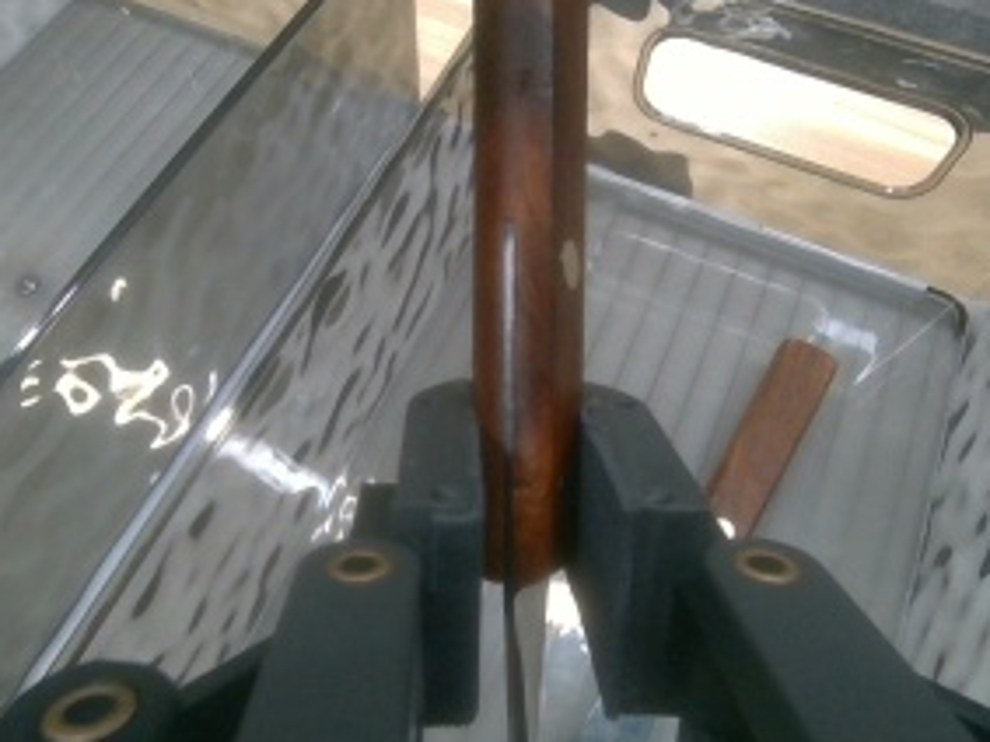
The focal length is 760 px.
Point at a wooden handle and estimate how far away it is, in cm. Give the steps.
Location: (802, 369)
Endpoints: (742, 424), (792, 450)
Size in the image = √((792 − 742)² + (450 − 424)²) = 56 px
Actual size ≈ 1.4 cm
Distance from the camera = focal length × actual size ÷ size in the image = 760 × 1.4 ÷ 56 = 19.0 cm
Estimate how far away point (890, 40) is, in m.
0.179
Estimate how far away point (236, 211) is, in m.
0.190
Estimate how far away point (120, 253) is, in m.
0.157
